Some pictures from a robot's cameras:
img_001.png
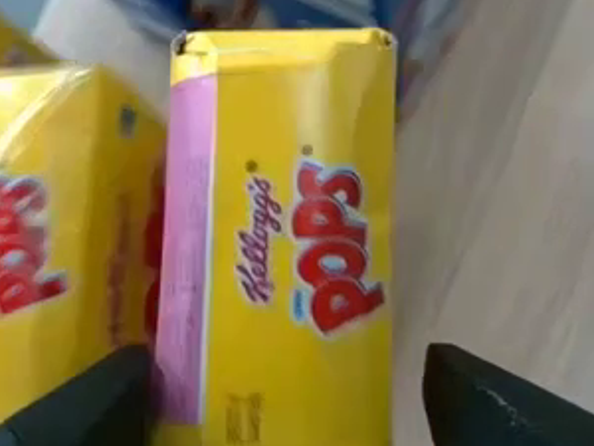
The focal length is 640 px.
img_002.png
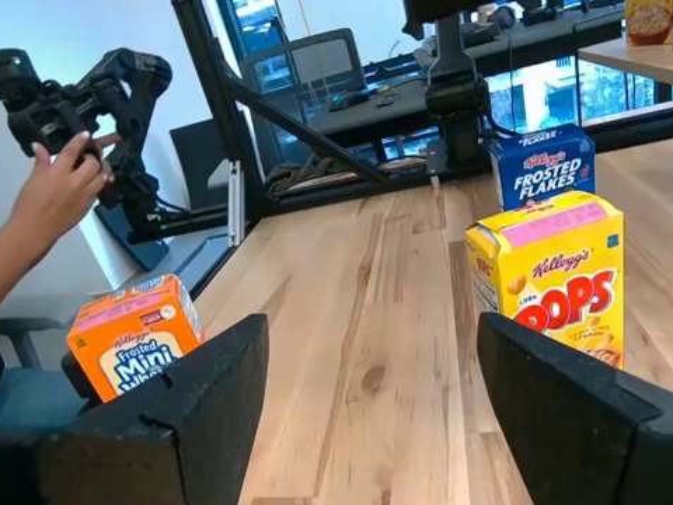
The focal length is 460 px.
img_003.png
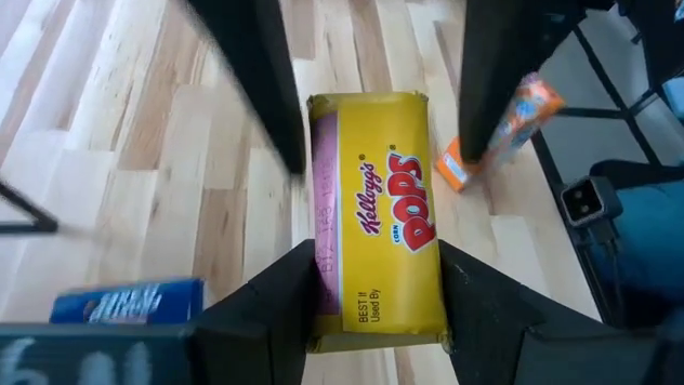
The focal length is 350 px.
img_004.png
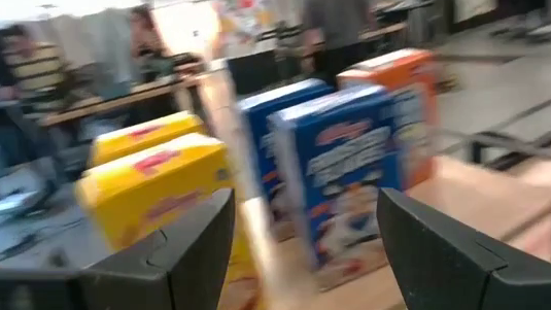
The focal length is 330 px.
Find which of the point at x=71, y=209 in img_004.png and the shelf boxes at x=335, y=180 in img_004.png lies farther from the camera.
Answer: The point at x=71, y=209 in img_004.png.
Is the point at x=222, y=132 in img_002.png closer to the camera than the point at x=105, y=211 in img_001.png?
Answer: No.
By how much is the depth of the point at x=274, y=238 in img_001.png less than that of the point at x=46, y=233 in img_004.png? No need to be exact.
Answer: 255 cm.
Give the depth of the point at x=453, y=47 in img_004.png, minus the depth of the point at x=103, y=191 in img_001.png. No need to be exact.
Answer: 513 cm.
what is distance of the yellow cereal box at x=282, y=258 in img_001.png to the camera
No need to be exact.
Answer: 10 cm.
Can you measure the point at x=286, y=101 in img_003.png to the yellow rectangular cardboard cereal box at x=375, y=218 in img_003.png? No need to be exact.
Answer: 4 cm.
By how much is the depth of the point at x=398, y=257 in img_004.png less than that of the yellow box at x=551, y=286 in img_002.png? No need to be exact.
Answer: 15 cm.
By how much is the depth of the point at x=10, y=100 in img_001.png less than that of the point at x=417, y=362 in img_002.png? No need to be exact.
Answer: 25 cm.
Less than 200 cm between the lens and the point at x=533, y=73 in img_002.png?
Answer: Yes.
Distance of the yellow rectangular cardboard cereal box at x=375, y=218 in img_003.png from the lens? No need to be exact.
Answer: 9 cm.
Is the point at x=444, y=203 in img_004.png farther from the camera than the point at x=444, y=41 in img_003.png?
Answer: No.
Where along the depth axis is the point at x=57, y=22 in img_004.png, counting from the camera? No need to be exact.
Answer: 306 cm.
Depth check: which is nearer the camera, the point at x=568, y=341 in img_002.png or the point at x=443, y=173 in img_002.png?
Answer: The point at x=568, y=341 in img_002.png.
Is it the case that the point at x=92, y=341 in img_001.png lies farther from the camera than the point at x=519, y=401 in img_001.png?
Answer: Yes.
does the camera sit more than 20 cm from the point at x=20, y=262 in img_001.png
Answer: No.
